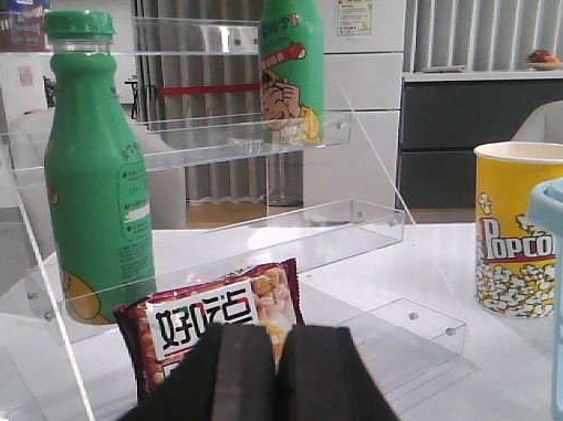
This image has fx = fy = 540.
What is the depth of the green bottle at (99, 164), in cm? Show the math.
Actual span ≈ 6.2 cm
Opposite edges: (46, 171), (142, 159)
Span in pixels = √((142 − 46)² + (171 − 159)²) = 97 px
Depth = focal length × actual span / span in pixels = 540 × 6.2 / 97 = 34.5 cm
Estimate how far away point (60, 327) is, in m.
0.342
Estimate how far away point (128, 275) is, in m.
0.377
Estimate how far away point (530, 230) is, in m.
0.555
